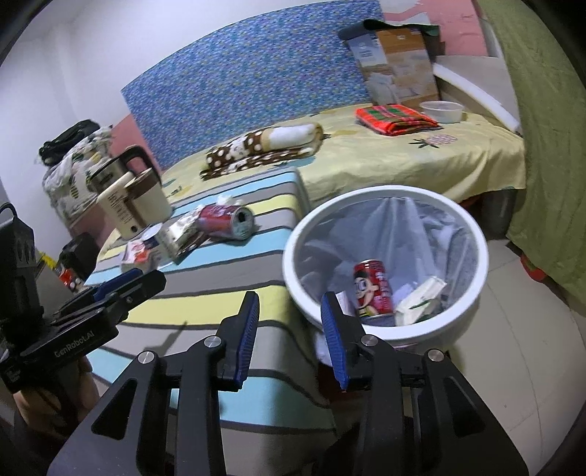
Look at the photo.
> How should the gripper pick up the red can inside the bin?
It should grasp the can gently around its sides and lift it straight up, avoiding the loose bin liner.
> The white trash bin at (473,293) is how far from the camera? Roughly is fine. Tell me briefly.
Roughly 144 millimeters.
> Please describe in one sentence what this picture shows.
A black gripper is positioned in front of a striped surface holding assorted items and a white, lined bin containing discarded objects, with a bed-like area covered in yellow patterned fabric behind them.
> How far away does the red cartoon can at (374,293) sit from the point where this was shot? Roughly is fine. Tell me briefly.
It's roughly 288 millimeters from the lens.
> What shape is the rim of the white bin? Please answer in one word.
Round
